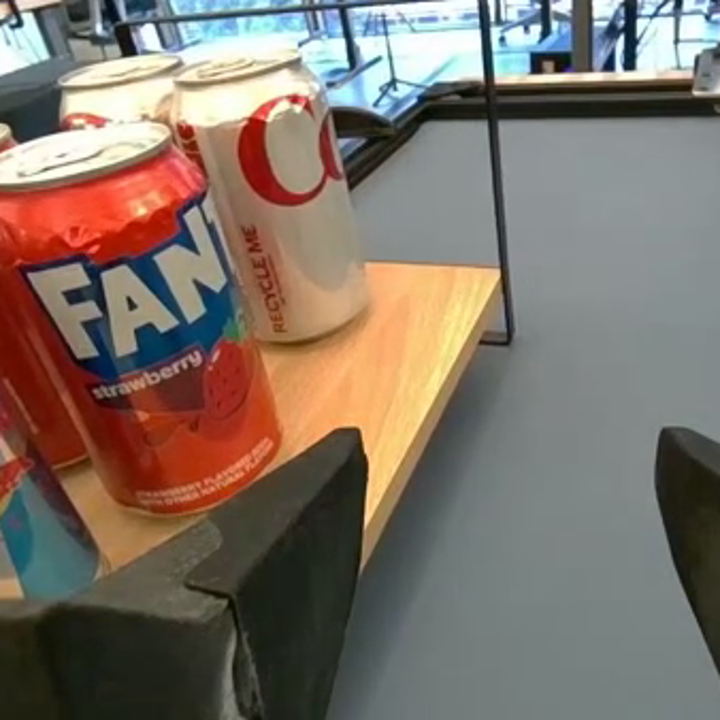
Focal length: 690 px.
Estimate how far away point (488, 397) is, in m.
0.36
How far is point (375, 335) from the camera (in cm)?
33.0
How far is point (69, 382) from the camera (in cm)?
21.0
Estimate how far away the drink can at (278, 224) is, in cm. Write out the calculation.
Actual size: about 12.1 cm
Opposite edges: (237, 58), (306, 337)
Size in pixels = sqrt((306 - 237)^2 + (337 - 58)^2) = 287 px
Distance = focal length * actual size / size in pixels = 690 * 12.1 / 287 = 29.1 cm
